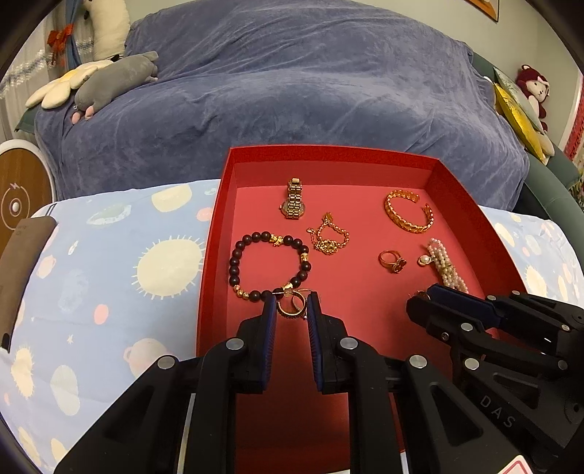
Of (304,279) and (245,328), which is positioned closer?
(245,328)

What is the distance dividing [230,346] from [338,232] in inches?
5.82

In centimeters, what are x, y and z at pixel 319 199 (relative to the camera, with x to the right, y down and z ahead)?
(2.6, -4.6, 22.5)

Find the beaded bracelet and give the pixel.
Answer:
(270, 265)

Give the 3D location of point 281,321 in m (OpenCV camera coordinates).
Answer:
(-0.008, 0.052, 0.147)

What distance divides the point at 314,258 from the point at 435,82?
114.6 centimetres

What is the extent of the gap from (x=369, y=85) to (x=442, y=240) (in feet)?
2.26

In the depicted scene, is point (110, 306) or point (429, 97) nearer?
point (110, 306)

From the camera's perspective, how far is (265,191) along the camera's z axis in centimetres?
22.8

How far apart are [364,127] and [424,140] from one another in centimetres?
21.8

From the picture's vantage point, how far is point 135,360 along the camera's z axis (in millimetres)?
116

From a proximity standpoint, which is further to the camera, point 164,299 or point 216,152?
point 216,152

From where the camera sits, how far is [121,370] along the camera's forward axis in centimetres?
10.8

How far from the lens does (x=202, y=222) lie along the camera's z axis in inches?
7.91

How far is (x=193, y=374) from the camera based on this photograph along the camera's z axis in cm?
6.7

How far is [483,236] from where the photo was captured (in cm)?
16.2

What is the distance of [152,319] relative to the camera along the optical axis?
0.14 m

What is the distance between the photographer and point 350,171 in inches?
8.99
